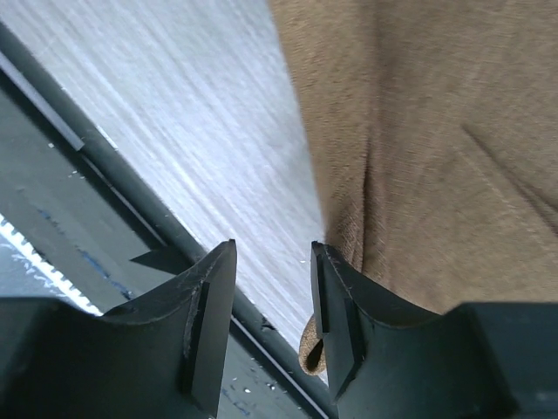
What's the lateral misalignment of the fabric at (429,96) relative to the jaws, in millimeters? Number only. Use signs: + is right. +69
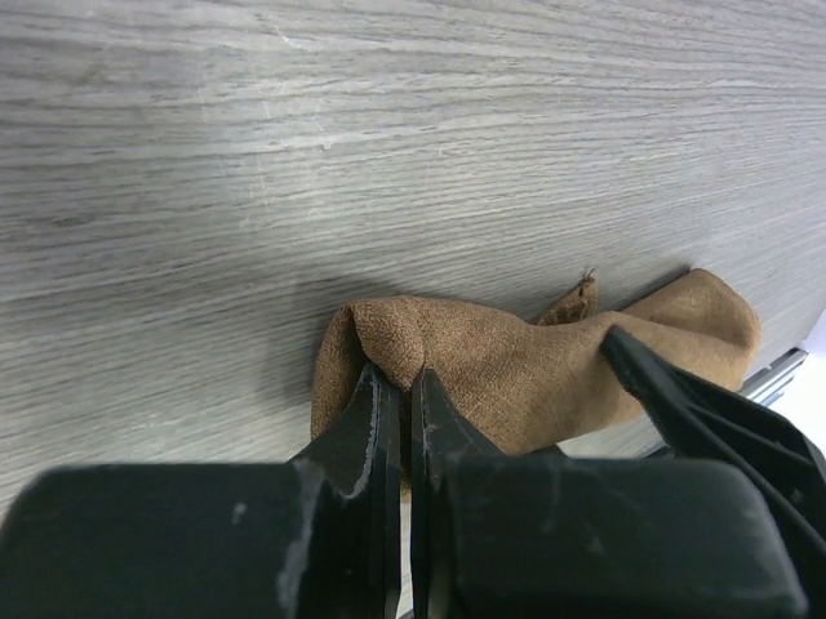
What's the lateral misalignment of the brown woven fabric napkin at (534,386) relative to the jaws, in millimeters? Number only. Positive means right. +47
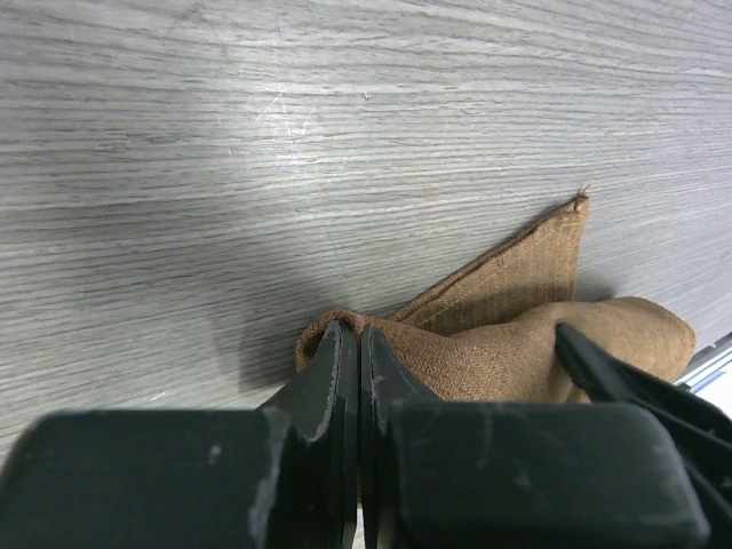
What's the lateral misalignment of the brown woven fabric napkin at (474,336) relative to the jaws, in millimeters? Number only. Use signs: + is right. +46
